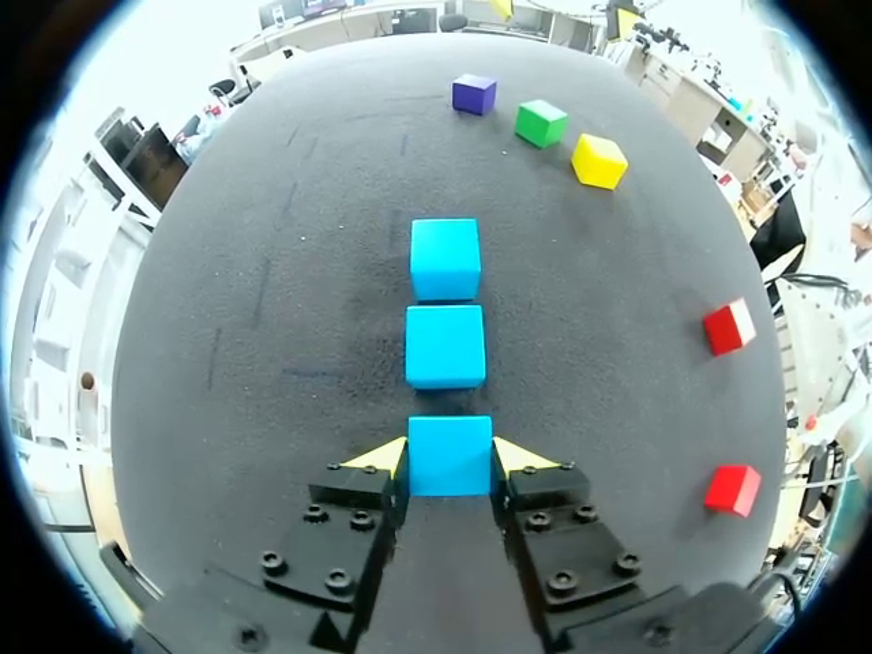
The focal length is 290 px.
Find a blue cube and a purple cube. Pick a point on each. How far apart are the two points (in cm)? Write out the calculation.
Blue cube: at (443, 258), depth ≈ 12.3 cm
Purple cube: at (473, 94), depth ≈ 18.5 cm
Gap across the image ≈ 17.6 cm
Depth gap = 18.5 - 12.3 = 6.2 cm
Straight-line distance = √(gap across the image² + depth gap²) = √(17.6² + 6.2²) = 18.7 cm
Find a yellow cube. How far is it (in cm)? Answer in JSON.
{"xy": [601, 164], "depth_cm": 15.7}
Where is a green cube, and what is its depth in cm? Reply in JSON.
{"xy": [540, 126], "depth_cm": 17.1}
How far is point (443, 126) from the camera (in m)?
0.198
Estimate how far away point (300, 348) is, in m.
0.140
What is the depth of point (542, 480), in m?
0.071
